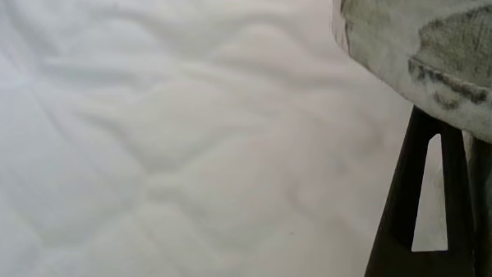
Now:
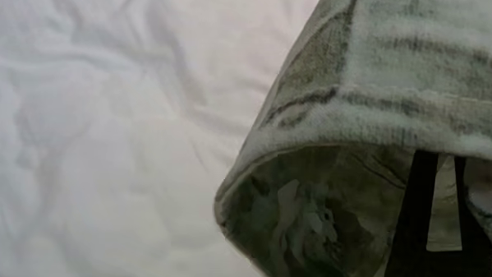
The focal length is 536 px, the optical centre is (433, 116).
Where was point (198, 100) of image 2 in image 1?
[44, 51]
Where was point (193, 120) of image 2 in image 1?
[43, 78]
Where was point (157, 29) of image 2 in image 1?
out of view
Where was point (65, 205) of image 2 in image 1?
out of view
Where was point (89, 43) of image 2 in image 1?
out of view
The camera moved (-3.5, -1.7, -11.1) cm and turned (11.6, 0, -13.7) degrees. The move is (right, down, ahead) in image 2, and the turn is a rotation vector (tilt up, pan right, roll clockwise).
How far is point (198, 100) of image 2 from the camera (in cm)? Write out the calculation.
Match in image 1: (44, 51)
Lens distortion: small
Corrected for the turn = (44, 51) rotated by (-11.6, 0, 13.7) degrees = (65, 70)
Disparity in x = 65 - 198 = -133 px
Pixels from centre = 65 - 433 = -368 px
Depth = (focal length * move right - pixels from centre * move ahead) / disparity = (536 * (-3.5) - (-368) * (-11.1)) / (-133) = (-1876 - 4084.8) / (-133) = -5960.8 / (-133) = 44.8 cm
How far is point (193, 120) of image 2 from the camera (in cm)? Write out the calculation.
Match in image 1: (43, 78)
Lens distortion: small
Corrected for the turn = (43, 78) rotated by (-11.6, 0, 13.7) degrees = (54, 95)
Disparity in x = 54 - 193 = -139 px
Pixels from centre = 54 - 433 = -379 px
Depth = (focal length * move right - pixels from centre * move ahead) / disparity = (536 * (-3.5) - (-379) * (-11.1)) / (-139) = (-1876 - 4206.9) / (-139) = -6082.9 / (-139) = 43.8 cm
